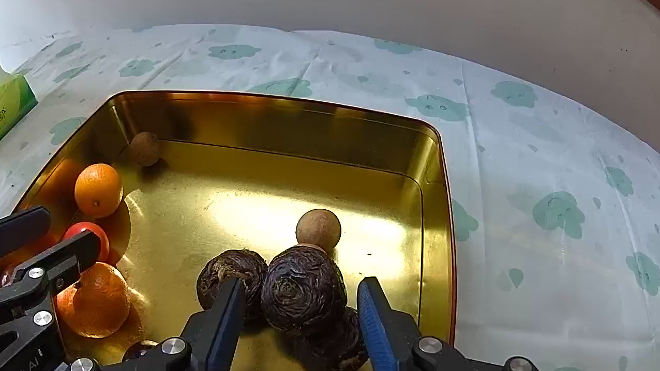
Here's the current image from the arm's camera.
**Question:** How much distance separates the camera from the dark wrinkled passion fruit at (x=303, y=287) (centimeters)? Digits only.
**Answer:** 12.3

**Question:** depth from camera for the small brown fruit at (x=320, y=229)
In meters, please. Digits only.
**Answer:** 0.165

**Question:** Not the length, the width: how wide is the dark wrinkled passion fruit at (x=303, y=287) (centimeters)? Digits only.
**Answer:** 3.5

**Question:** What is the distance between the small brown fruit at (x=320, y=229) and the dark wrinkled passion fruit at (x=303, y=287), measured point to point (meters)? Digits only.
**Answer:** 0.047

